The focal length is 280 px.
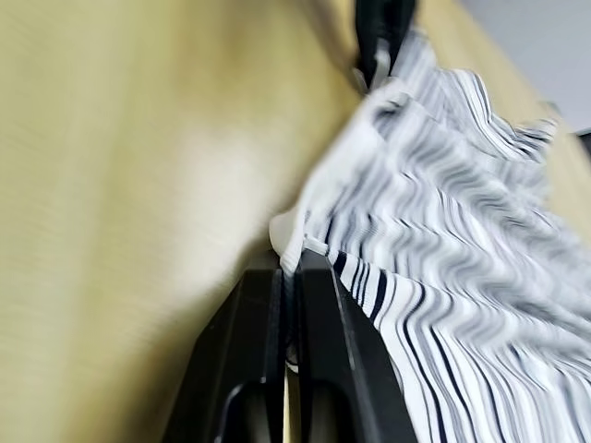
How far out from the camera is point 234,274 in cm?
9.5

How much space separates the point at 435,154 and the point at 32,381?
0.214 meters

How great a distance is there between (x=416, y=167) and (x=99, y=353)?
179 mm

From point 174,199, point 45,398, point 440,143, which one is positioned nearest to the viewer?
point 45,398

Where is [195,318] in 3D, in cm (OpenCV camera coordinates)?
(-2.9, 2.4, 8.4)

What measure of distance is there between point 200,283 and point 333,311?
44 mm

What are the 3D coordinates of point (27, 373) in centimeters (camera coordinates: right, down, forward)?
(-6.0, 3.0, 6.2)

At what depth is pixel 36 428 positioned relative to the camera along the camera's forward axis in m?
0.060

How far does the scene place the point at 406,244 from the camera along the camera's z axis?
0.455 ft

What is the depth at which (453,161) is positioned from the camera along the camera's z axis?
0.191 metres

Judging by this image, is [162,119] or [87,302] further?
[162,119]

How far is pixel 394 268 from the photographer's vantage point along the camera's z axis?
0.129 metres

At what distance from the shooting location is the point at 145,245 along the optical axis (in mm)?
84

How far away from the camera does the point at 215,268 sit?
0.092 metres

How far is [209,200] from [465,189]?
0.596 ft

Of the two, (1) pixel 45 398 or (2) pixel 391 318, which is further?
(2) pixel 391 318

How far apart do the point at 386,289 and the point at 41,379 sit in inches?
4.48

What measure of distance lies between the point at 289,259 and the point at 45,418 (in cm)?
7.0

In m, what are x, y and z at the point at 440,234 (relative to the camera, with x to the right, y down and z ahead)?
(0.084, -0.003, 0.159)

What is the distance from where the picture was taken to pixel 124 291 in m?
0.078

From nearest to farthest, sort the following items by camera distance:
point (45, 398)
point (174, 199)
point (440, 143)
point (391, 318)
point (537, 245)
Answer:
point (45, 398) → point (174, 199) → point (391, 318) → point (440, 143) → point (537, 245)

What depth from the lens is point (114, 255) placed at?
79mm

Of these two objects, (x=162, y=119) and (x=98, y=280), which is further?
(x=162, y=119)
